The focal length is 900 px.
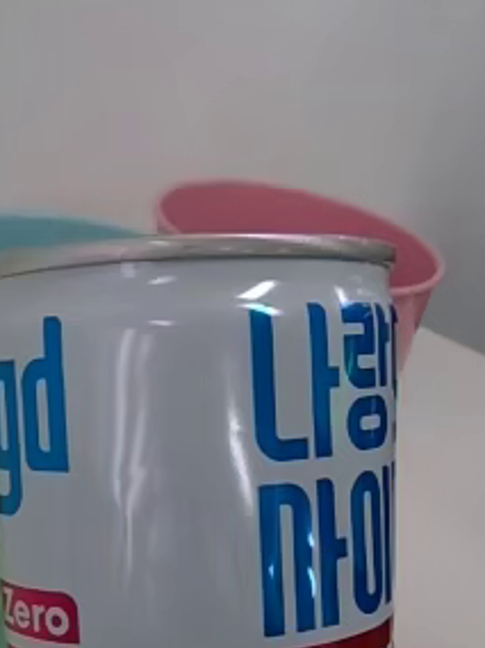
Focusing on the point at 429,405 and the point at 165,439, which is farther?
the point at 429,405

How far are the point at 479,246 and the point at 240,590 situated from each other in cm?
121.0

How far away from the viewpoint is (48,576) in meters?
0.09

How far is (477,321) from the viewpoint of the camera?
1.38 metres

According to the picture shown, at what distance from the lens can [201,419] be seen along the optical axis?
3.42 inches

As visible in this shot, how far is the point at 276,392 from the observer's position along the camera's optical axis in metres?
0.09

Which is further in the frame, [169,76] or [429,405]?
[429,405]

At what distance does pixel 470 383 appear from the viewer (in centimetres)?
91.9

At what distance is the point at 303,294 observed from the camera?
9.1 cm

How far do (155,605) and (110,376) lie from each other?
23 millimetres

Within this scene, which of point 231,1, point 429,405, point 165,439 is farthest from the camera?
point 429,405

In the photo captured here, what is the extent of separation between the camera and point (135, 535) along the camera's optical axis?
0.09 metres

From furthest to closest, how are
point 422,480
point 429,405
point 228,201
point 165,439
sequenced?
point 429,405
point 422,480
point 228,201
point 165,439

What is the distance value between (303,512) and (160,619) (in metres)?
0.02

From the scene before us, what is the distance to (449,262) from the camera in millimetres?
1184

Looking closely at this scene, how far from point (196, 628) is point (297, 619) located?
0.41 inches

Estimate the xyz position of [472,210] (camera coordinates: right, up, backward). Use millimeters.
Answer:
(292, 141, -1171)

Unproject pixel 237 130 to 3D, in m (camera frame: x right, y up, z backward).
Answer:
(-0.004, 0.144, -0.706)

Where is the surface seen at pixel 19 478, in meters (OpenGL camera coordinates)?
(-0.023, -0.016, -0.092)

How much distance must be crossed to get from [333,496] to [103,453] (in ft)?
0.08

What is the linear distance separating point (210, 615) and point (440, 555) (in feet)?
1.91

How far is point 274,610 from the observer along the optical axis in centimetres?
8.8

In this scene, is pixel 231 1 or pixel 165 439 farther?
pixel 231 1
